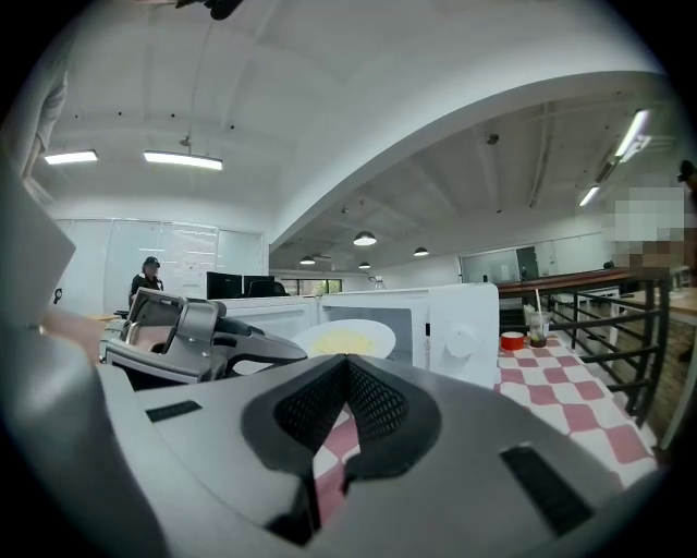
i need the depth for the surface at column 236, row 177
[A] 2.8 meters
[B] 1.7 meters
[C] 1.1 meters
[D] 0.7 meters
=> A
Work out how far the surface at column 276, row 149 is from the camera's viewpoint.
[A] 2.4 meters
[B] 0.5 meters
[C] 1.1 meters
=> A
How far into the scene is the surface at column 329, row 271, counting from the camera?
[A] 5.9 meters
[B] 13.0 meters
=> A
